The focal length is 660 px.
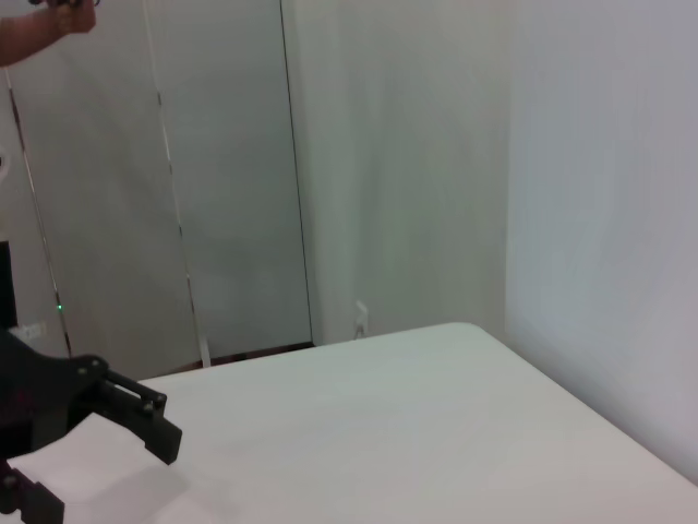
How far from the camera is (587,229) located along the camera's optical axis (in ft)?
2.03

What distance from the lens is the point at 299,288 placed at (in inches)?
77.98

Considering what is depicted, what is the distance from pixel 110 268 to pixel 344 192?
824 mm

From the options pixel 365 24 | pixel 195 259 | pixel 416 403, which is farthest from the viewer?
pixel 195 259

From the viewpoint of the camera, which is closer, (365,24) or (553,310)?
(553,310)

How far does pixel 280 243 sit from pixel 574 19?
141.3 cm

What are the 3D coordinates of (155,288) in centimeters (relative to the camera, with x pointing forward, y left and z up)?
(191.8, 58.1, -7.3)

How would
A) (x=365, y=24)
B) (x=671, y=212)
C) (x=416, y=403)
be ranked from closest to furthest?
(x=671, y=212) → (x=416, y=403) → (x=365, y=24)

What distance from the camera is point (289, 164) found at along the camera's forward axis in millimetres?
1858

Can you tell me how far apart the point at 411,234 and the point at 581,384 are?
46.1 cm

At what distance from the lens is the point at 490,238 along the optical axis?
81.7 cm

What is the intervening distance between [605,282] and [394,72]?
0.56m

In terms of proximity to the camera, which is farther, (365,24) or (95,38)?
(95,38)

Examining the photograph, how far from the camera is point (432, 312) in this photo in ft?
3.41

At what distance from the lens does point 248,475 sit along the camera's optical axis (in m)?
0.54

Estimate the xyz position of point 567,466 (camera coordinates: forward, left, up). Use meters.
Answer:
(0.540, -0.171, -0.165)

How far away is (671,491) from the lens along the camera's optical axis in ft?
1.65

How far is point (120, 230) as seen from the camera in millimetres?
1850

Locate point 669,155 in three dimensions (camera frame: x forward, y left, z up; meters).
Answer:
(0.509, -0.239, 0.082)

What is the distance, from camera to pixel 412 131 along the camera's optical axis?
3.298 feet

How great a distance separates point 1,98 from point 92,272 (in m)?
0.50

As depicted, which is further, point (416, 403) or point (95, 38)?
point (95, 38)

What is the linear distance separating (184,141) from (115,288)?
18.43 inches
